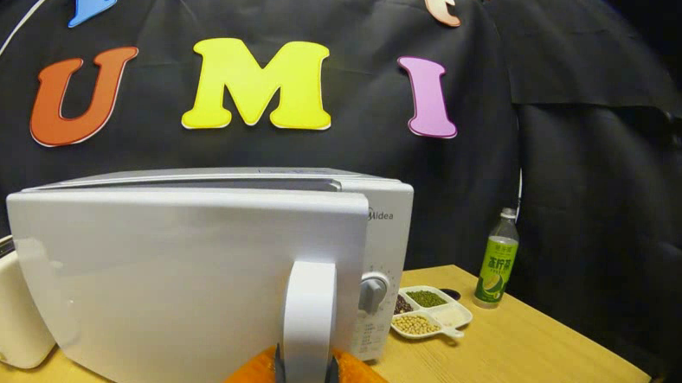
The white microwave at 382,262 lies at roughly 25.0cm from the camera.
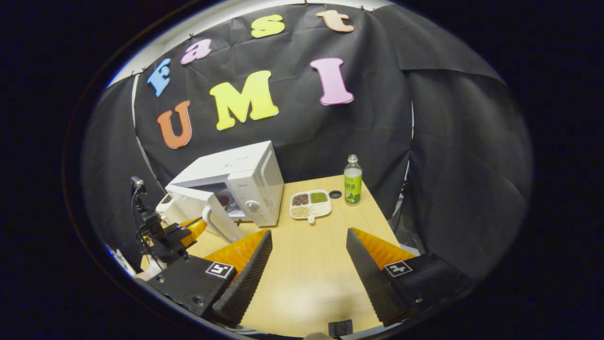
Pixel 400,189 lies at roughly 92.6cm from the camera.
